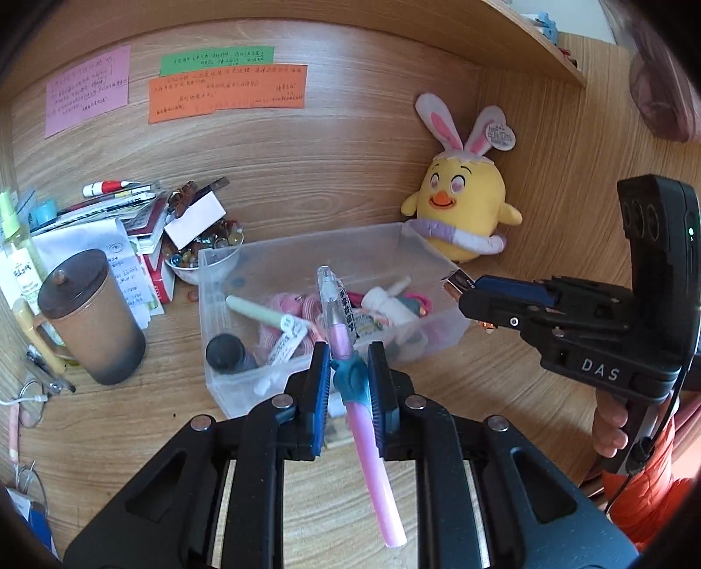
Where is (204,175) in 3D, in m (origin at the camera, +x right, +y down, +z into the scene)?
(-0.194, -0.143, 0.300)

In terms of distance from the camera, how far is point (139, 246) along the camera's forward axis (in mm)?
212

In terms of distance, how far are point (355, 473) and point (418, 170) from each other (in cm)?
45.7

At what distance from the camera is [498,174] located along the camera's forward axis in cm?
33.8

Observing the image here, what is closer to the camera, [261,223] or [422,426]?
[422,426]

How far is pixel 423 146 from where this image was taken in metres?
0.412

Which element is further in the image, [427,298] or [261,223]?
[261,223]

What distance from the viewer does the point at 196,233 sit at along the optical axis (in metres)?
0.268

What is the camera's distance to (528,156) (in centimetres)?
32.5

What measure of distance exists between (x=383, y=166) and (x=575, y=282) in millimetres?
342

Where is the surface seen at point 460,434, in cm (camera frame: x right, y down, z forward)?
(3.3, 4.6, 6.7)

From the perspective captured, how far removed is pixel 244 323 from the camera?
27.9 cm

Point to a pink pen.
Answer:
(373, 455)

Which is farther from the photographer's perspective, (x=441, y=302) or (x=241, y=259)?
(x=441, y=302)

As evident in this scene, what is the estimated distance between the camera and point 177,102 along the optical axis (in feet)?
0.728

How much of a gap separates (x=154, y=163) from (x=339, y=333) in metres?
0.332

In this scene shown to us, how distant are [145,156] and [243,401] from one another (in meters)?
0.318

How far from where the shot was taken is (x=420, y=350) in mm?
249
